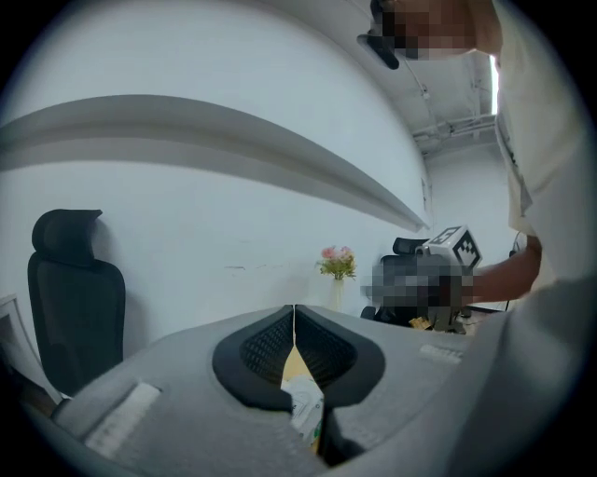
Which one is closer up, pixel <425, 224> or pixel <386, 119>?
pixel <386, 119>
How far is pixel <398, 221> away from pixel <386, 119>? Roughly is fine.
111 cm
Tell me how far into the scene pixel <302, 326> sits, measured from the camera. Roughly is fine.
9 cm
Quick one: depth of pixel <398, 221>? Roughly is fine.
143 cm
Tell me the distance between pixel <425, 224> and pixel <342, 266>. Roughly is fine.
249 cm
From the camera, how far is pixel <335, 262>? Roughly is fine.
52 cm
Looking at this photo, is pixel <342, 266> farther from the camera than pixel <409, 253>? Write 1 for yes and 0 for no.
0
